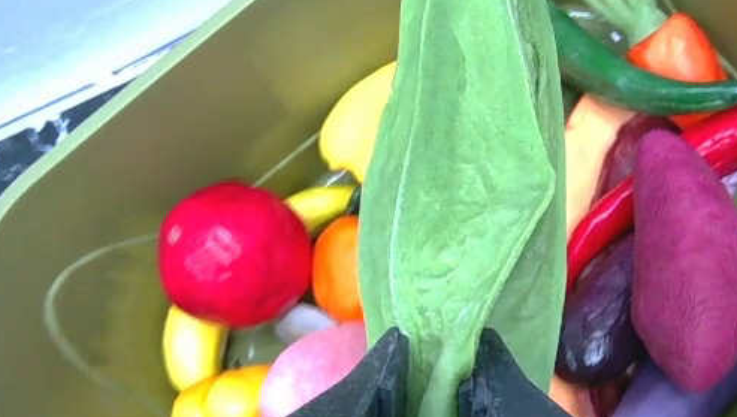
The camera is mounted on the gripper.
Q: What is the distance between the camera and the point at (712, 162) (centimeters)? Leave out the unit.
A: 29.5
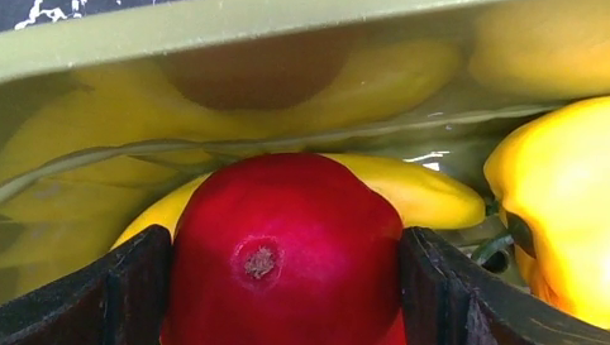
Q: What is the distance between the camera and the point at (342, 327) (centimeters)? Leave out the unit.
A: 12.9
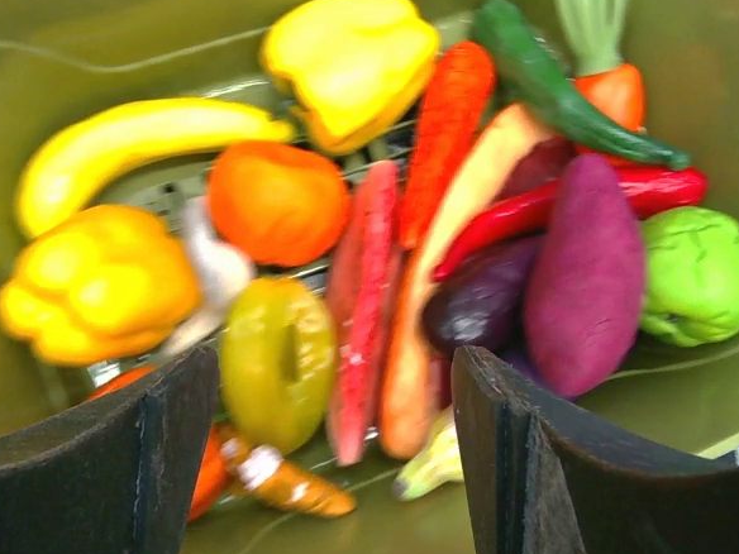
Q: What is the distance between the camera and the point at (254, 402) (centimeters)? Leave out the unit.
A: 26.9
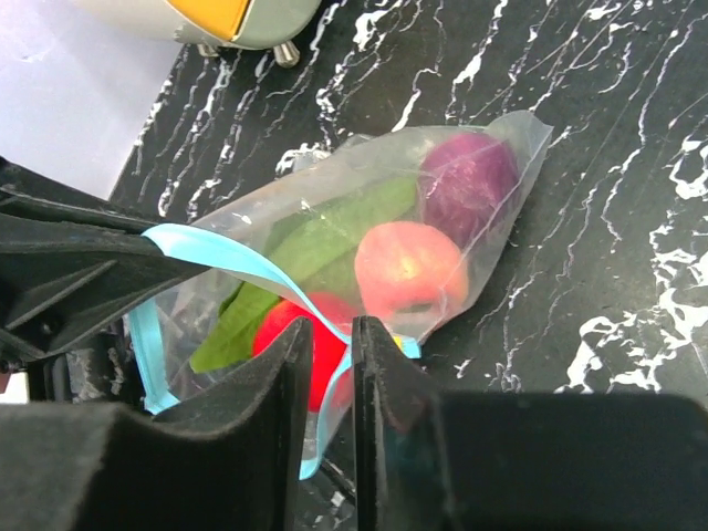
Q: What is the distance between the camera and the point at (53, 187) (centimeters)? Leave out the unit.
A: 18.3
